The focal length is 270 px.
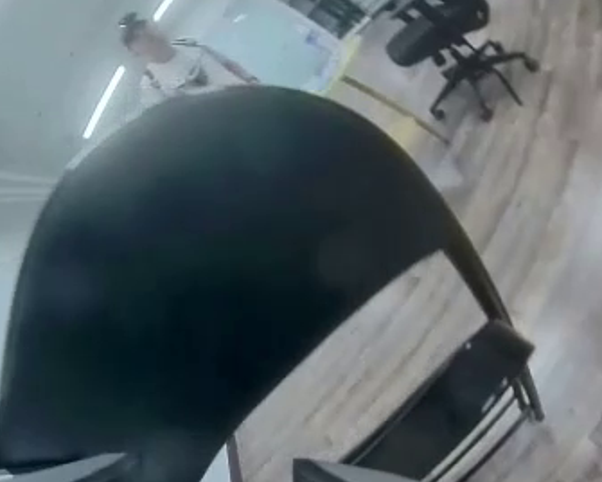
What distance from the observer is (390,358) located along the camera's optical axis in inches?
40.51

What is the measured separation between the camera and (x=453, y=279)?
3.412ft

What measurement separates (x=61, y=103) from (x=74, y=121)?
46.6cm

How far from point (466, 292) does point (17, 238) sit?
335.2cm

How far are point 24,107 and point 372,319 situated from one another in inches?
177.73

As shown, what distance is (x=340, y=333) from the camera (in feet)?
4.389

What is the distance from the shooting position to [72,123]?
350.4 cm

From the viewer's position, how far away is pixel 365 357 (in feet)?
3.701

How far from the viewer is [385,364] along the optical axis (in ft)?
3.379

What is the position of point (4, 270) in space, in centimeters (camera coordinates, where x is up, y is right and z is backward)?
(-5.0, -214.7, -126.0)

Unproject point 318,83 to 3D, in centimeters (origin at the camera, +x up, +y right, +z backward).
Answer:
(67.6, 10.2, -119.3)

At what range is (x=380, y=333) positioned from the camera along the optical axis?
1152mm

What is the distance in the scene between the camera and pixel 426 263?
47.04 inches

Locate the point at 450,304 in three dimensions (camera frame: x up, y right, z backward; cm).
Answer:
(-20.5, 55.9, -98.8)

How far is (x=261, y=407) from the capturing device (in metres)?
1.411

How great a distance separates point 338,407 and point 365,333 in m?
0.351
